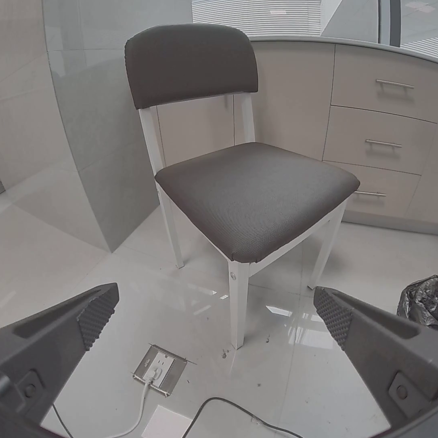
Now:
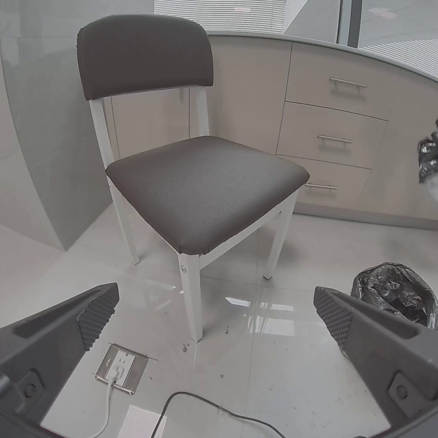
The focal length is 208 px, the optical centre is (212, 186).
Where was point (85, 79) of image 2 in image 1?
[134, 89]
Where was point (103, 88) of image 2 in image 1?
[152, 97]
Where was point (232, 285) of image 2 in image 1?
[274, 293]
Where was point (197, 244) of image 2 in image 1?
[249, 252]
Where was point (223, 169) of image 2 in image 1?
[272, 176]
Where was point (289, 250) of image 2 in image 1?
[335, 260]
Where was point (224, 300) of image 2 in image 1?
[265, 309]
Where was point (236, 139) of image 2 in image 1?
[281, 144]
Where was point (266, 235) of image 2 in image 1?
[312, 244]
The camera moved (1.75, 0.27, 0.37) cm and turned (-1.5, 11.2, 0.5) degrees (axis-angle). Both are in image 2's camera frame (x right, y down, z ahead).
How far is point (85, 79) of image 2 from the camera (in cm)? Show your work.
Match in image 1: (134, 89)
Lens distortion: too large to triangulate
Depth ≈ 38.6 cm
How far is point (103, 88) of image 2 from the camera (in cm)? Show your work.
Match in image 1: (152, 97)
Lens distortion: too large to triangulate
Depth ≈ 41.5 cm
